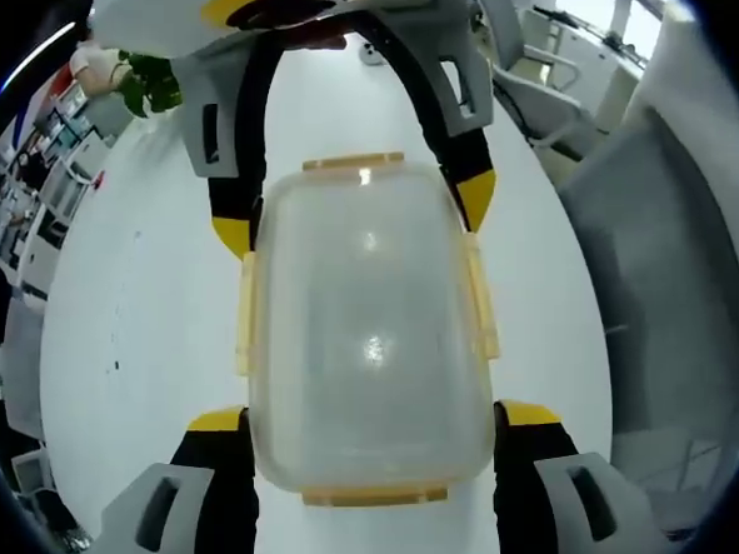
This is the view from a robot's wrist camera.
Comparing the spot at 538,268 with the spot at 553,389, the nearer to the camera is the spot at 553,389.
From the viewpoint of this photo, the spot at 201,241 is 27.1 centimetres away.
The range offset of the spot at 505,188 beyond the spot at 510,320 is 5.5 centimetres.
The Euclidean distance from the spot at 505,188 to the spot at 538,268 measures 10.0 centimetres.
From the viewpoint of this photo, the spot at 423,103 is 8.7 centimetres away.
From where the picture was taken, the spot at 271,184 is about 29.3 centimetres away.
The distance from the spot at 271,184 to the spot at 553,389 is 36.9 centimetres.
